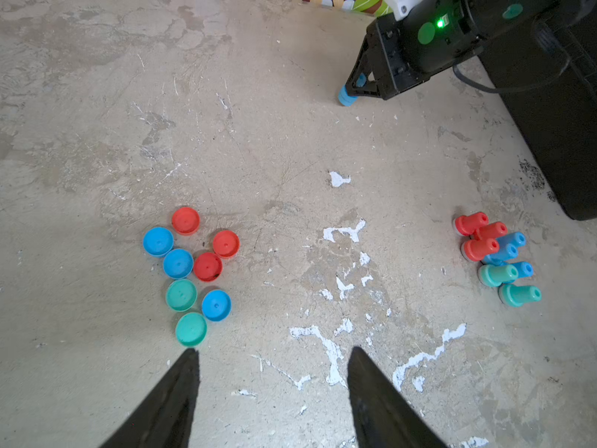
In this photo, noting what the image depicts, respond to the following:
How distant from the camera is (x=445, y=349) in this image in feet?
0.976

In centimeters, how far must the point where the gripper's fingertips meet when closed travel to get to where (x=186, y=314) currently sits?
15.0

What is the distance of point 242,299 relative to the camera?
0.238m

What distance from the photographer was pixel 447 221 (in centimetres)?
36.6

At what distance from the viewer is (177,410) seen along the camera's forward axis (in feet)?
0.237

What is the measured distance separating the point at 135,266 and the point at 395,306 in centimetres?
27.2

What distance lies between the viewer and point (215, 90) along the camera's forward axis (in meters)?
0.308

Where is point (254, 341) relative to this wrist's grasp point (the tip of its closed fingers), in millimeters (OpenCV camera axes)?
(-33, 52, 135)

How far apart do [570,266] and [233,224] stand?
0.511 m

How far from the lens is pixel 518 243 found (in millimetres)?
344

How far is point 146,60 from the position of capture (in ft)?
0.947

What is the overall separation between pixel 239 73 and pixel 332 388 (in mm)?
365

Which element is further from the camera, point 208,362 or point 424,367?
point 424,367

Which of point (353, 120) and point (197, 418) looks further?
point (353, 120)

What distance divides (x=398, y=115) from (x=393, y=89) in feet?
0.582

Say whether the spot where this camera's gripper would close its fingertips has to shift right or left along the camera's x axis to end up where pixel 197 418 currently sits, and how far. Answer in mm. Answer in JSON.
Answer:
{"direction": "left", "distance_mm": 73}

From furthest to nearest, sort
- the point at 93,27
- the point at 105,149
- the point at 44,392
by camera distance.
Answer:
the point at 93,27
the point at 105,149
the point at 44,392

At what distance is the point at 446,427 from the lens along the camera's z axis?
26.8 cm

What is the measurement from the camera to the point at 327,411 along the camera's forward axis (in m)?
0.234

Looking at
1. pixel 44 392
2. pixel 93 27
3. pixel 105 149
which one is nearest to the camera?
pixel 44 392

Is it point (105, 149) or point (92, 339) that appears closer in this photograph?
point (92, 339)

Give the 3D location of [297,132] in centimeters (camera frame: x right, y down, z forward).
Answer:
(-0.3, -11.3, 33.0)

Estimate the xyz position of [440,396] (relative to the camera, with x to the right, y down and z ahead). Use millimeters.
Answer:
(144, 166, 277)

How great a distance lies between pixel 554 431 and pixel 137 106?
1.897 ft

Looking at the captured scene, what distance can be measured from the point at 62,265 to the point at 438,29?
36.7cm

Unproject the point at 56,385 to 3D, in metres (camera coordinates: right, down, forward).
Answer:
(-0.180, 0.112, 0.172)

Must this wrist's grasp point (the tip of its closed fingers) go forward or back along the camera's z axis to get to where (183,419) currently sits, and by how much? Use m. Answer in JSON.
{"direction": "back", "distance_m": 0.017}
